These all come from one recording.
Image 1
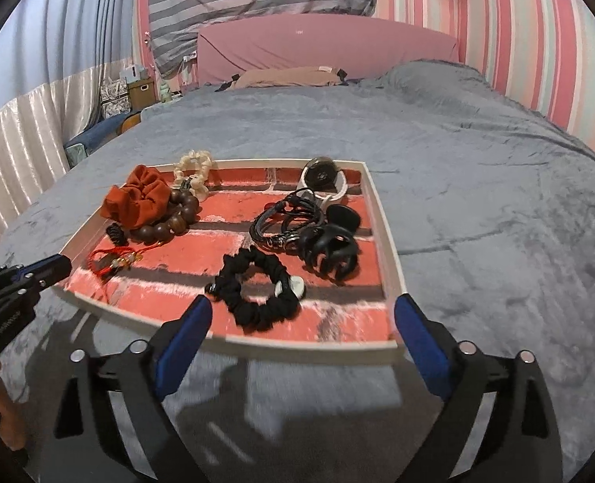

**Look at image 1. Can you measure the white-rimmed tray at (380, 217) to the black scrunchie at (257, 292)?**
~0.122 m

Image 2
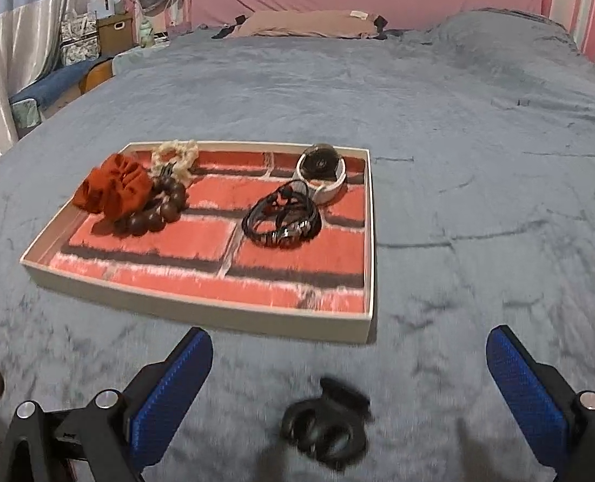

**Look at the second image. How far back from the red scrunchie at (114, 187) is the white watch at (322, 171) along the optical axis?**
~0.077 m

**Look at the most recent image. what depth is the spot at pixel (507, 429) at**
~0.160 m

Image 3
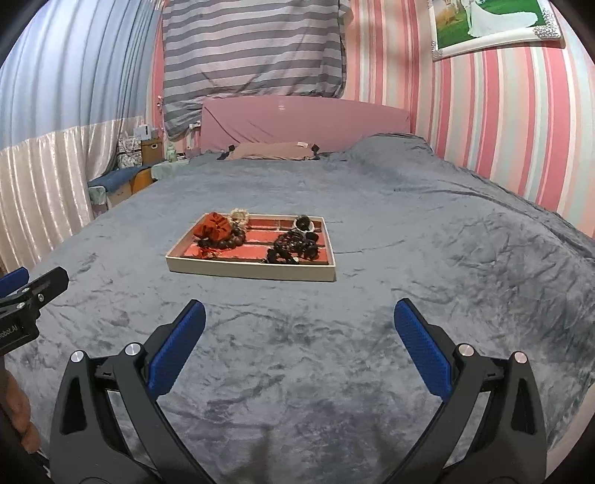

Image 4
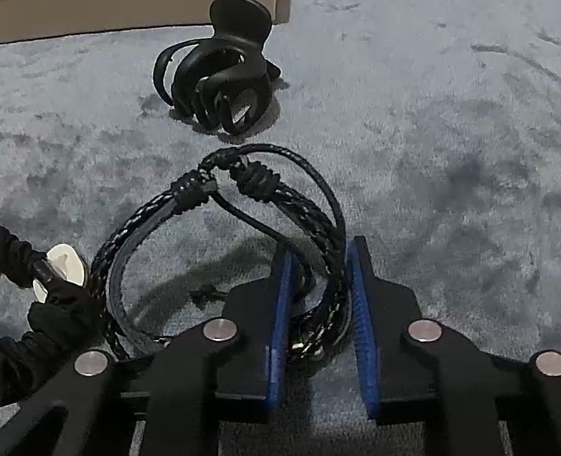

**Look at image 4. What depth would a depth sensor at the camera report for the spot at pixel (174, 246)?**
~0.138 m

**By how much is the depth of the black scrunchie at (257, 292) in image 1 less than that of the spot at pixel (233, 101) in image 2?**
0.428 m

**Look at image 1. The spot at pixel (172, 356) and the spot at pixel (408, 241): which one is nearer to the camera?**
the spot at pixel (172, 356)

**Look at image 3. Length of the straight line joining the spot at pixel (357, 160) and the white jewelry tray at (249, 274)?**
~1.453 m

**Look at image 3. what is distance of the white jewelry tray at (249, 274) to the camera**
~0.410 m

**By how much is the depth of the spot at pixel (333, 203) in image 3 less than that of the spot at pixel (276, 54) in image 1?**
0.507 m

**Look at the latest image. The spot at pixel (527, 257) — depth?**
~0.130 m

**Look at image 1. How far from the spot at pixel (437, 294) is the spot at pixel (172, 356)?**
~0.193 m

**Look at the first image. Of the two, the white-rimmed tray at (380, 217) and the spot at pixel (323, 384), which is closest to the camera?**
the spot at pixel (323, 384)

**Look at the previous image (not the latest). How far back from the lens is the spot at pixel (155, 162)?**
~1.971 m

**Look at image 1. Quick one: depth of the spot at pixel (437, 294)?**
~0.176 m

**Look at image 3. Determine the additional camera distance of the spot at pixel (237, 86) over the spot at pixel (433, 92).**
~0.339 m

